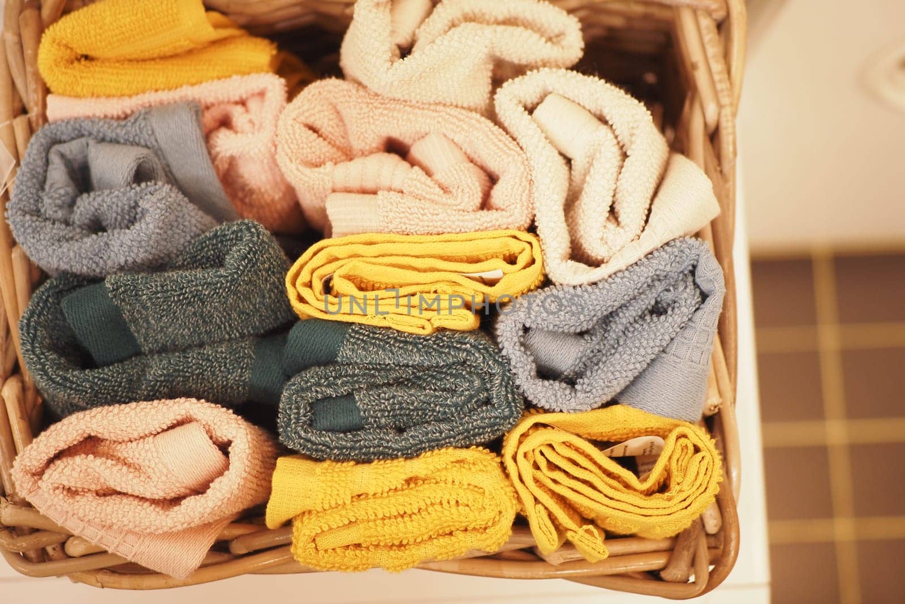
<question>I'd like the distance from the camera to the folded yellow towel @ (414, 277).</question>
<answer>Looks like 13.4 in.</answer>
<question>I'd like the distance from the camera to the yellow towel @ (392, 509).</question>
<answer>Looks like 13.3 in.</answer>
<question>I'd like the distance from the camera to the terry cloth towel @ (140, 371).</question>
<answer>Looks like 14.1 in.</answer>
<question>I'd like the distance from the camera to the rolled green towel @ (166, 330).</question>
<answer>Looks like 13.9 in.</answer>
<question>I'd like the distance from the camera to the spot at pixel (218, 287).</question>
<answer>Looks like 13.5 in.</answer>
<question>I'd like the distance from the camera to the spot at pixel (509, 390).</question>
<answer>Looks like 13.4 in.</answer>
